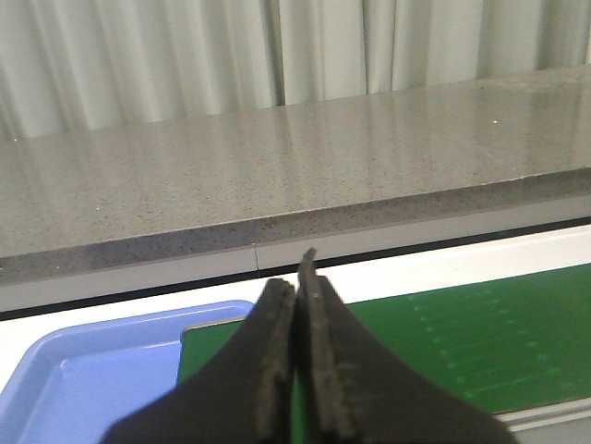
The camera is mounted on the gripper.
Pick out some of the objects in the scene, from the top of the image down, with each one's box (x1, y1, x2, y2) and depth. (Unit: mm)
- white curtain: [0, 0, 591, 140], 1091 mm
- green cutting mat: [179, 264, 591, 413], 384 mm
- blue plastic tray: [0, 301, 252, 444], 490 mm

